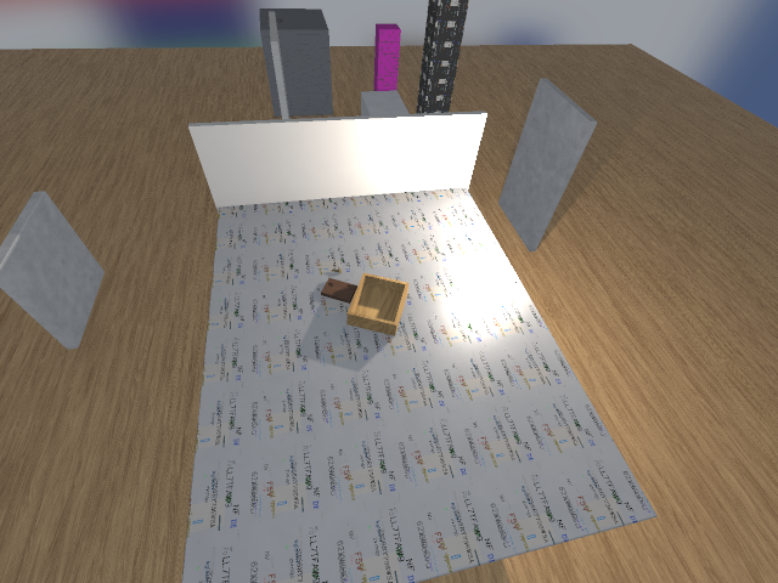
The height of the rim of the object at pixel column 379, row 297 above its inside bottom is 43 mm.
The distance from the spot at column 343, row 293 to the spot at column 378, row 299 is 104 mm.
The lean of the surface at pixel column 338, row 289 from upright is 88 degrees.
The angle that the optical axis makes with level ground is 49 degrees.
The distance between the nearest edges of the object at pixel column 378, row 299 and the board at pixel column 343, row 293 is 12 mm.
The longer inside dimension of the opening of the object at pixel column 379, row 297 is 139 mm.
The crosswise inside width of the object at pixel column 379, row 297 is 120 mm.
